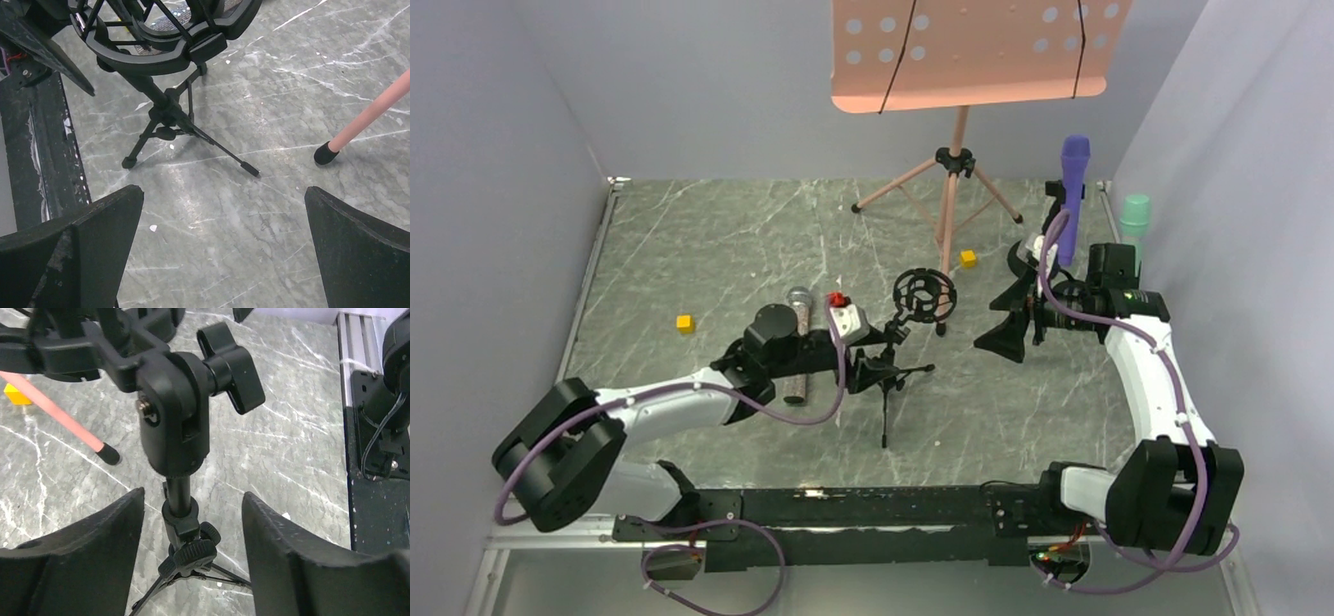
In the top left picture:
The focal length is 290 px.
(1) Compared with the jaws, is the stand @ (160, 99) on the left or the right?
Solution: left
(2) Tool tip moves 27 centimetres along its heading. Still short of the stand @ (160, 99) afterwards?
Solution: No
